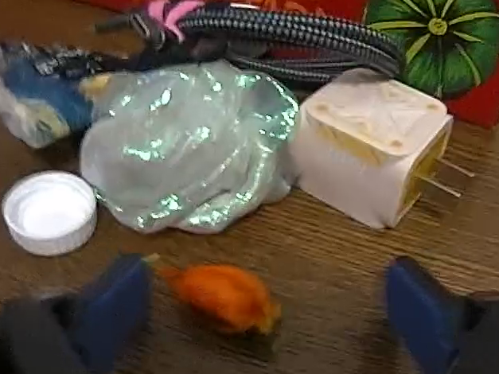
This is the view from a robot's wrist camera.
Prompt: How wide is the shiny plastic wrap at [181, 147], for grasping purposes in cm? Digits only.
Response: 6.4

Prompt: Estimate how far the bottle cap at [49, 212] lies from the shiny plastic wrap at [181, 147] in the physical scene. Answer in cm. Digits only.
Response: 5.1

